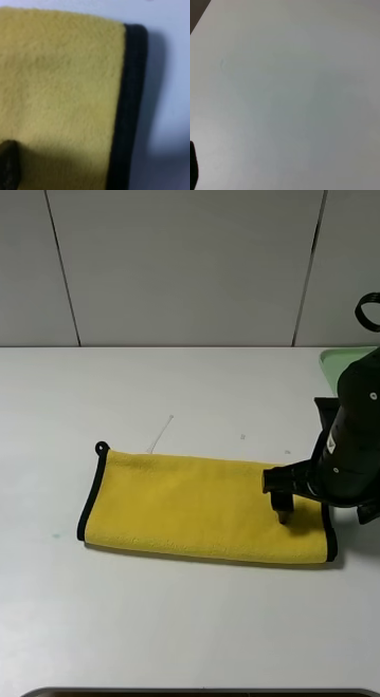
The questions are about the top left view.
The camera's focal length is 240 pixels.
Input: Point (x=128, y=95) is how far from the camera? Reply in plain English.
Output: Point (x=128, y=95) sits about 11 cm away.
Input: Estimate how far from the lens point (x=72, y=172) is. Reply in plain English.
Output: 11 cm from the camera.
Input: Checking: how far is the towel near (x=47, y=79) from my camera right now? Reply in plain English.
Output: About 10 cm.
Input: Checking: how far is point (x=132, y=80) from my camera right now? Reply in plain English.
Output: Close to 10 cm.
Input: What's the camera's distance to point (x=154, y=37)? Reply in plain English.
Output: 11 cm from the camera.
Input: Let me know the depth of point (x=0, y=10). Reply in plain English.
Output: Roughly 10 cm.
